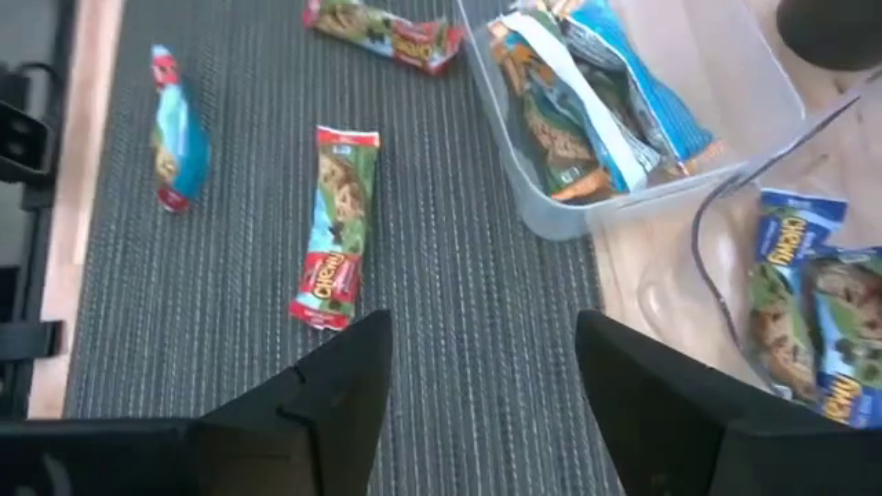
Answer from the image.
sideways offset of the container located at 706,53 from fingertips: Right by 17.9 centimeters
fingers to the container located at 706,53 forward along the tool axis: 25.8 centimeters
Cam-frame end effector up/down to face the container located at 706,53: Up
